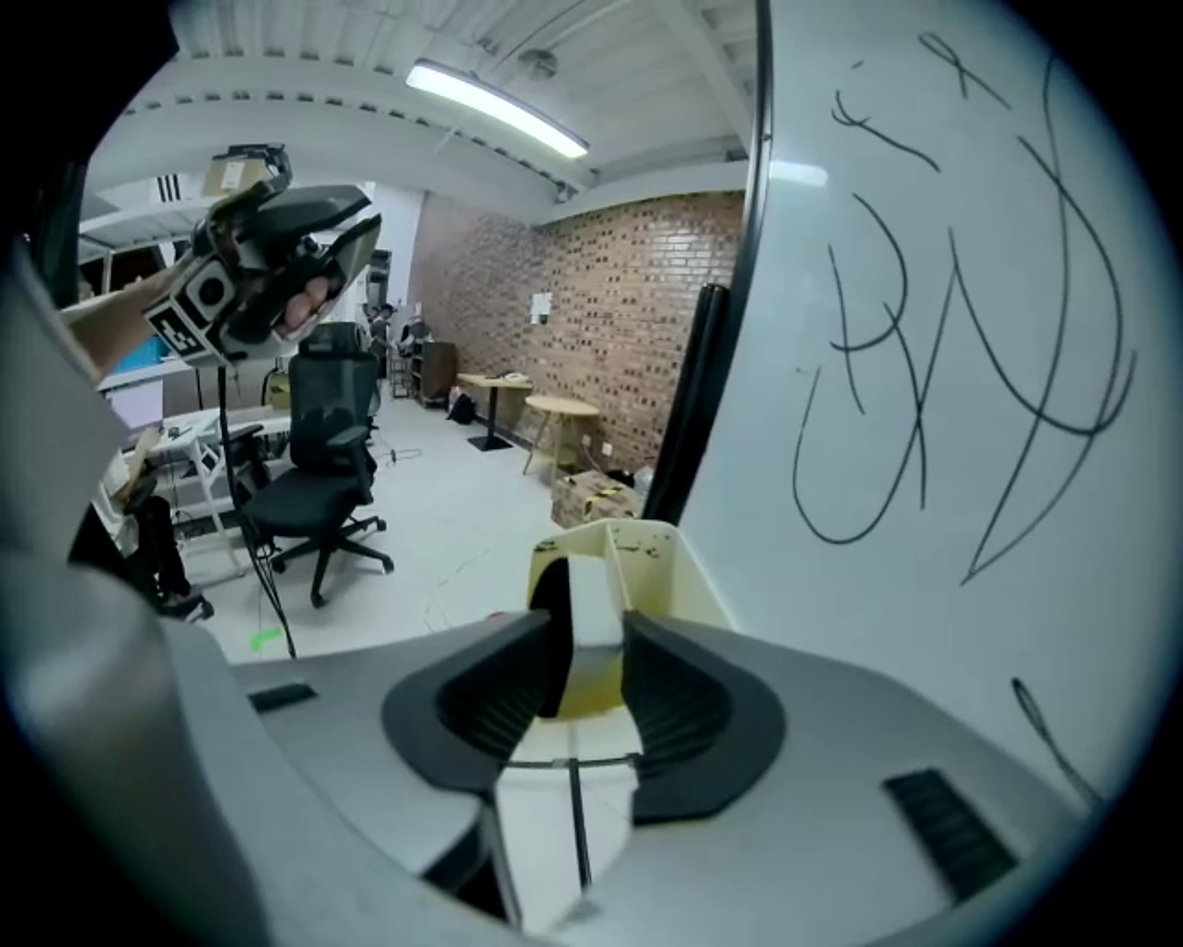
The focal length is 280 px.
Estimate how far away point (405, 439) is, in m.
2.85
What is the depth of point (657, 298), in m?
1.79
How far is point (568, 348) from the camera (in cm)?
244.6
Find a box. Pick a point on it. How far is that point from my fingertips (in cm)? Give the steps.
Where the fingertips would meet: at (571, 603), depth ≈ 10.7 cm
Box: at (585, 498), depth ≈ 169.5 cm
Forward = object depth − fingertip depth = 169.5 − 10.7 = 158.8 cm
Right of the fingertips ≈ -1.9 cm
Down from the fingertips ≈ 11.2 cm
Straight-line distance = √(forward² + right² + down²) = √(158.8² + (-1.9)² + 11.2²) = 159.2 cm
